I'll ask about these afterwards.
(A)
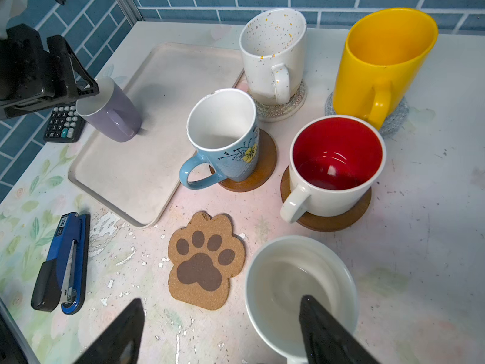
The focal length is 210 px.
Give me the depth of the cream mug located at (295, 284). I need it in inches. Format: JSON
{"estimate_in": 9.6}

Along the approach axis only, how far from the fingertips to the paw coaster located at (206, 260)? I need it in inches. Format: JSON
{"estimate_in": 6.2}

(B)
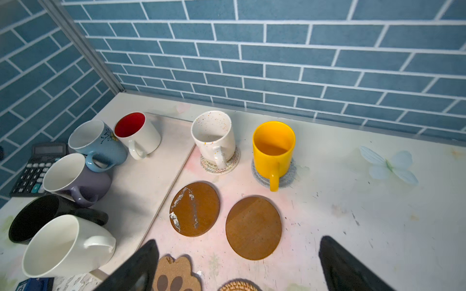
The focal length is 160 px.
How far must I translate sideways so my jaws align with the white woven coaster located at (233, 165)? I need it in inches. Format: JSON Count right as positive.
{"right_in": -0.2}

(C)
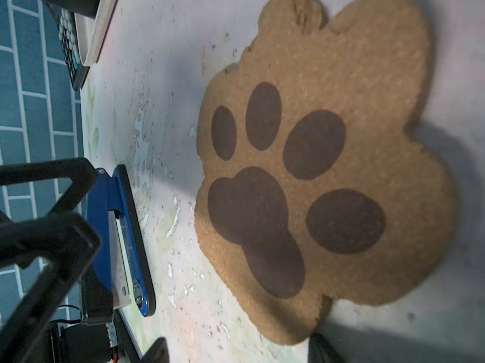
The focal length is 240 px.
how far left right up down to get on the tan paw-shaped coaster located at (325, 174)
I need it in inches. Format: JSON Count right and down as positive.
{"right_in": 1.2, "down_in": -2.4}

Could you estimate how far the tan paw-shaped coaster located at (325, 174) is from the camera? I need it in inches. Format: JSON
{"estimate_in": 3.2}

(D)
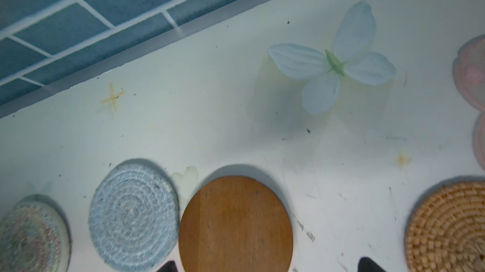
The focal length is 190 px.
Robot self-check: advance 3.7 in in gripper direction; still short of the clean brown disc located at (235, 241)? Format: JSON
{"estimate": false}

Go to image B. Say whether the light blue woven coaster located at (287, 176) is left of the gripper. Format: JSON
{"estimate": false}

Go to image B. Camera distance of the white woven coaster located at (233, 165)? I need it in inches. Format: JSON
{"estimate_in": 16.0}

